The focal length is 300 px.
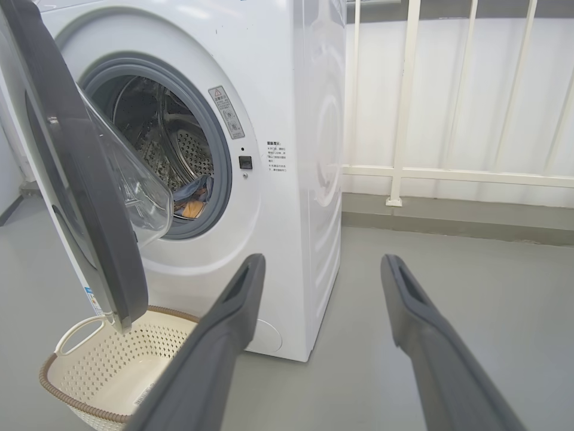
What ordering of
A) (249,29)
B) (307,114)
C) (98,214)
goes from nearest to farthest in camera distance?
(98,214), (249,29), (307,114)

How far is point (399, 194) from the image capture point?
1.145m

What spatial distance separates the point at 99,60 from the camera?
0.479 meters

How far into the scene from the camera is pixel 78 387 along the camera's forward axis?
1.896 ft

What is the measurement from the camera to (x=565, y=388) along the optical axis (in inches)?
19.60

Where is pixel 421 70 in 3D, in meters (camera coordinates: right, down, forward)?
(0.472, -0.509, 0.982)

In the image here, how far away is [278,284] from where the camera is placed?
1.755 feet

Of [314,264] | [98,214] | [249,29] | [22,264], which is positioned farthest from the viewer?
[22,264]

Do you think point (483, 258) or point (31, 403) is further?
point (483, 258)

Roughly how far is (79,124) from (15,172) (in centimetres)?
180.1

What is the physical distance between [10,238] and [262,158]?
1428 mm

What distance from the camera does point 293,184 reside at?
444 millimetres

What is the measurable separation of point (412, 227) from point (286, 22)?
95.2cm

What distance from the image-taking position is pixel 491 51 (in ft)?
2.945

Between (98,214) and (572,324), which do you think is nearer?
(98,214)

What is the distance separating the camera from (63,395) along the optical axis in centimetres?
46.4

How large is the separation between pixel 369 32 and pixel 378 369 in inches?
40.35

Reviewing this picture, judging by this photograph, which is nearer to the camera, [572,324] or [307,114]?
[307,114]

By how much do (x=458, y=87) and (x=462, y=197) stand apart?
0.449m

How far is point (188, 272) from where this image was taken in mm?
607

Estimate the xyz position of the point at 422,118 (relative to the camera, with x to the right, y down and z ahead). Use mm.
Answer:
(503, -362, 1043)

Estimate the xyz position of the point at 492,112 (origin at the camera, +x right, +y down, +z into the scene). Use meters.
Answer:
(0.731, -0.366, 0.970)

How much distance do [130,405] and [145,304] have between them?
0.368 meters
